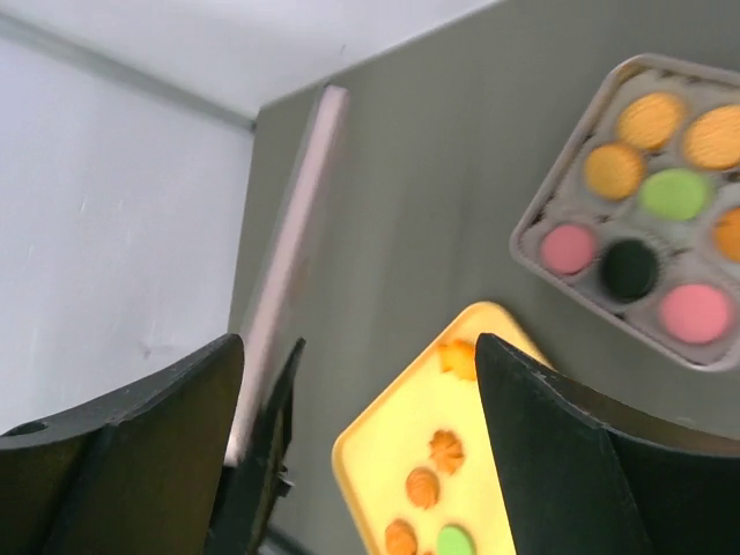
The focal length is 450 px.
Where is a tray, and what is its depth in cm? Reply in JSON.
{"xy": [384, 444], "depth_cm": 53.8}
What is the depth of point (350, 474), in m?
0.568
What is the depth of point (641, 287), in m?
0.349
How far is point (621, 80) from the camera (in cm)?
36.5
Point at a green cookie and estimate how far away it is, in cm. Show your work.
Location: (674, 193)
Edges: (674, 169), (674, 220)
Apparent size = 220 - 169 = 51 px
Physical size: about 3.8 cm
Depth = focal length * physical size / apparent size = 450 * 3.8 / 51 = 33.5 cm
